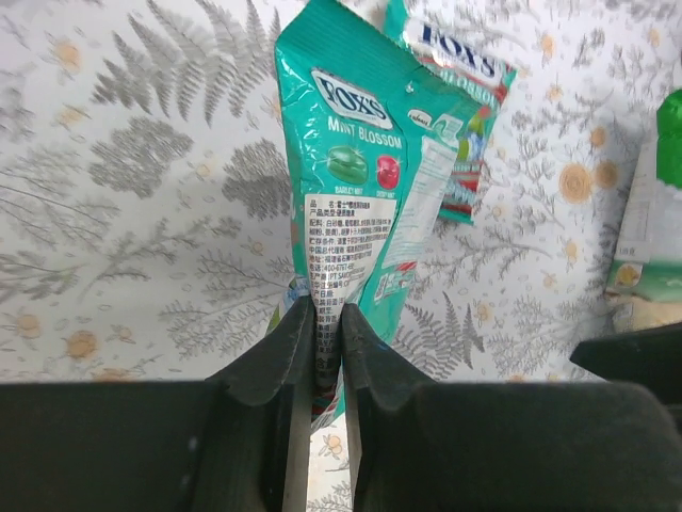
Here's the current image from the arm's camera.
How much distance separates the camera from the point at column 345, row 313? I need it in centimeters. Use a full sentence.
In camera coordinates, the point at column 345, row 313 has a depth of 13 centimetres.
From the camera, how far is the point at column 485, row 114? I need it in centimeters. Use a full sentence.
The depth of the point at column 485, row 114 is 35 centimetres.
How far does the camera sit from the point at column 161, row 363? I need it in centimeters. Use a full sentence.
In this image, the depth of the point at column 161, row 363 is roughly 32 centimetres.
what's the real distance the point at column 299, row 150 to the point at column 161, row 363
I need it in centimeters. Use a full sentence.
In the real scene, the point at column 299, row 150 and the point at column 161, row 363 are separated by 26 centimetres, point to point.
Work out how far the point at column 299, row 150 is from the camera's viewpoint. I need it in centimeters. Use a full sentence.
The depth at the point at column 299, row 150 is 12 centimetres.
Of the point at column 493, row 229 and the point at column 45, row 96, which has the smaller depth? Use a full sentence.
From the camera's viewpoint, the closer of the point at column 493, row 229 and the point at column 45, row 96 is the point at column 45, row 96.
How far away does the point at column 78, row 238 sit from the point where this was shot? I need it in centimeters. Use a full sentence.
In camera coordinates, the point at column 78, row 238 has a depth of 30 centimetres.
